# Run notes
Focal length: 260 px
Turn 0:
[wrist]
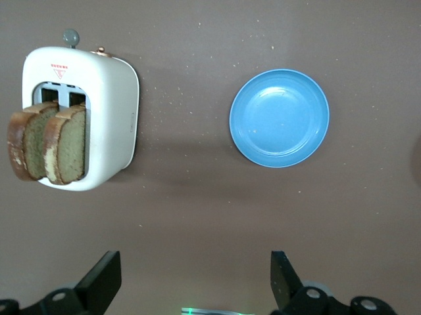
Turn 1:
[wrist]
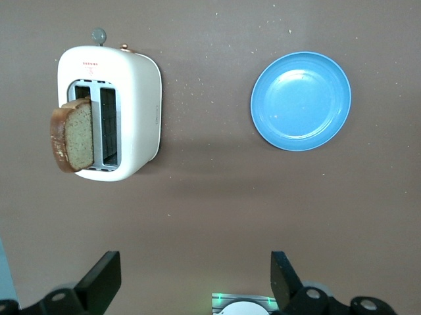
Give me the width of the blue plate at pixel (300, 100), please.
About 199 millimetres.
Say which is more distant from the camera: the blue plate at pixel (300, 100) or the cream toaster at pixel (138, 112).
The blue plate.
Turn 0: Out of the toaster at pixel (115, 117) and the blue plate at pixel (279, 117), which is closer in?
The toaster.
